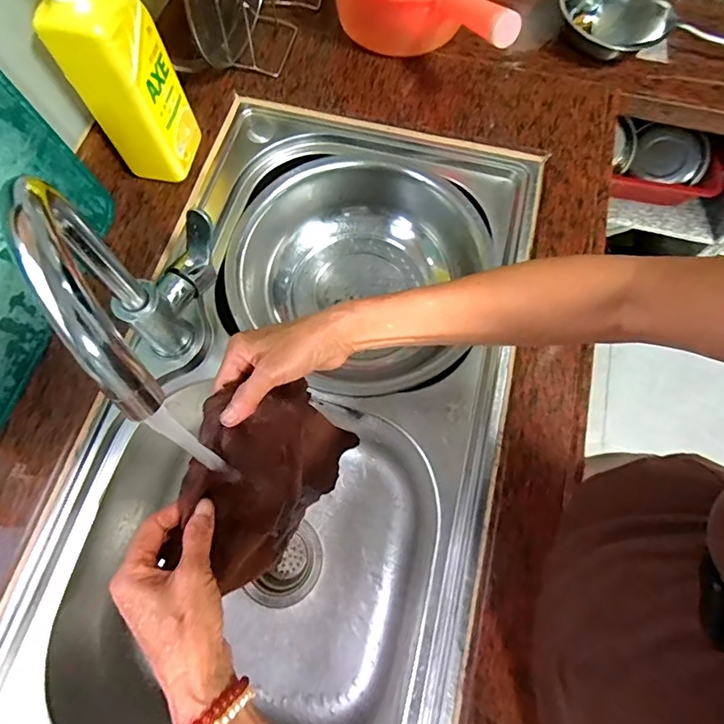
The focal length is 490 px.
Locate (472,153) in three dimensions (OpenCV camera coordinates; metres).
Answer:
(0.148, -0.282, 0.628)

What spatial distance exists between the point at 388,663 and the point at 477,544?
0.242 meters

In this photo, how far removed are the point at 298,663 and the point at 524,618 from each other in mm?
324

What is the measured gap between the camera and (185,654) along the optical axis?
1.002ft

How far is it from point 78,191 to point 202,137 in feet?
0.574

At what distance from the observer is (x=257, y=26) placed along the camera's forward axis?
0.671m

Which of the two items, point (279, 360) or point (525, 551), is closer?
point (279, 360)

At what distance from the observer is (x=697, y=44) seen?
2.170 feet

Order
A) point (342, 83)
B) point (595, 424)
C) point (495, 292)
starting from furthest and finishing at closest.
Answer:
1. point (595, 424)
2. point (342, 83)
3. point (495, 292)

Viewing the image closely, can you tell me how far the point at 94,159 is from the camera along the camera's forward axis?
552 millimetres

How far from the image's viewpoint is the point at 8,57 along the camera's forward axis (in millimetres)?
428

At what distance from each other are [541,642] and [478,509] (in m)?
0.125

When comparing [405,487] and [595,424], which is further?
[595,424]

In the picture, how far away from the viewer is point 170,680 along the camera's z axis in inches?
11.81

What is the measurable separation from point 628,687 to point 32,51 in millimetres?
685

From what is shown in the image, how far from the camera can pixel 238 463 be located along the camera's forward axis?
41.0cm

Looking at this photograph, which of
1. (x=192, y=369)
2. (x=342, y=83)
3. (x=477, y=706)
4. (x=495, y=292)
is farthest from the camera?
(x=342, y=83)

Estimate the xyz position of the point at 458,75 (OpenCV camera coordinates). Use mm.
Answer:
(137, -410, 655)

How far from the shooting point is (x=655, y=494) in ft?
1.298

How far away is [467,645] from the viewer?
46.7 centimetres

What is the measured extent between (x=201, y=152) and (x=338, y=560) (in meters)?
0.568

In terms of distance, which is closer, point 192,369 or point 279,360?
point 279,360

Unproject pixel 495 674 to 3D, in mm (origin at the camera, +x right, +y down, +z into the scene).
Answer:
(115, 263, 457)
